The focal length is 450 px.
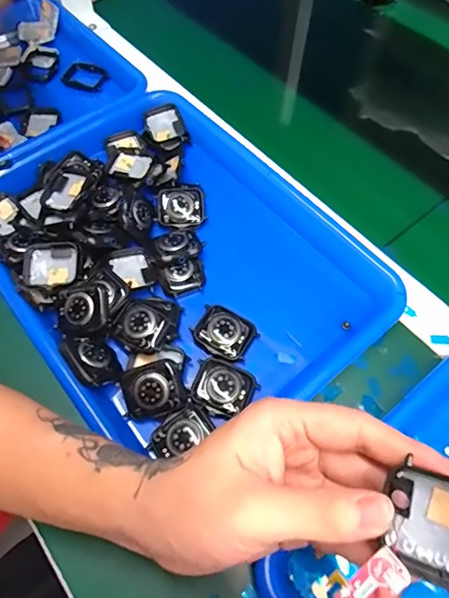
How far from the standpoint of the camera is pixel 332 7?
2.633 ft

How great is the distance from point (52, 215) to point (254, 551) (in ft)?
0.99

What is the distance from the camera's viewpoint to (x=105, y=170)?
1.353 ft

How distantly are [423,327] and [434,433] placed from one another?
0.09 meters

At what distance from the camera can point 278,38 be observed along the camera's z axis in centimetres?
81.8

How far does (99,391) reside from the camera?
12.71 inches

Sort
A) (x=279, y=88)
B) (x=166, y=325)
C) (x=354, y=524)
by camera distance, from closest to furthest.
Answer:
(x=354, y=524) → (x=166, y=325) → (x=279, y=88)

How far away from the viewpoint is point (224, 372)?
0.34 m

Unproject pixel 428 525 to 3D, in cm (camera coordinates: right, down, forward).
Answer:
(8.5, 9.4, 19.5)

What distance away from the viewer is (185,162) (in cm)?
41.4

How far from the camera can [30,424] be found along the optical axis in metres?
0.26

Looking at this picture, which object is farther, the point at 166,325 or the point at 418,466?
the point at 166,325

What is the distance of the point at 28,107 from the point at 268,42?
539mm

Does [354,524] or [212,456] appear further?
[212,456]

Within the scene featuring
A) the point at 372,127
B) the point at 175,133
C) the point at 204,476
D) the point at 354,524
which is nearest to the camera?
the point at 354,524

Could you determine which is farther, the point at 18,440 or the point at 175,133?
the point at 175,133

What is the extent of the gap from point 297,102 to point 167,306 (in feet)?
2.35

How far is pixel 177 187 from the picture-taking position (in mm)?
402

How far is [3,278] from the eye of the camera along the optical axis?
339 millimetres

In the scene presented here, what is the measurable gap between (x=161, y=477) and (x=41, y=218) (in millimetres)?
249

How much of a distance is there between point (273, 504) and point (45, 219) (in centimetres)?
29.2

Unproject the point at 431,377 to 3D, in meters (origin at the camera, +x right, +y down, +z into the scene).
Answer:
(0.144, 0.055, 0.321)

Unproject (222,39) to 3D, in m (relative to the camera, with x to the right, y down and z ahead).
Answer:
(-0.003, -0.460, 0.770)
